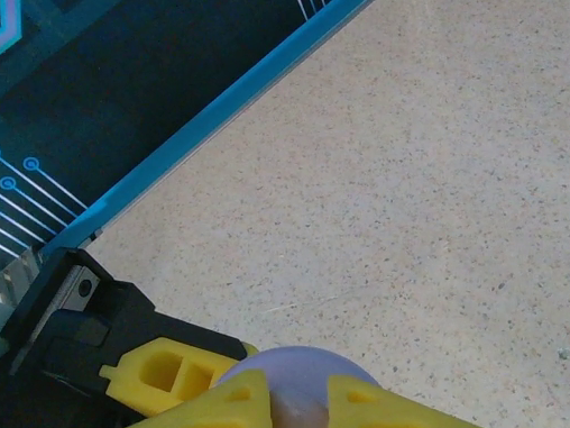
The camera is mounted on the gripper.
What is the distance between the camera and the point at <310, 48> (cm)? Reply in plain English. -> Roughly 63.6 cm from the viewpoint.
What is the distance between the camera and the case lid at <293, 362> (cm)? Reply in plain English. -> Depth: 10.0 cm.
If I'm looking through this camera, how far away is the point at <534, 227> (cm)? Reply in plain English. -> Around 35.3 cm.
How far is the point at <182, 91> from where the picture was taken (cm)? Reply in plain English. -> Close to 62.8 cm.
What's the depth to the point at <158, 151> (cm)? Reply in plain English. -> Close to 64.2 cm.
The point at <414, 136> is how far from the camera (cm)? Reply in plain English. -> That's 45.7 cm.
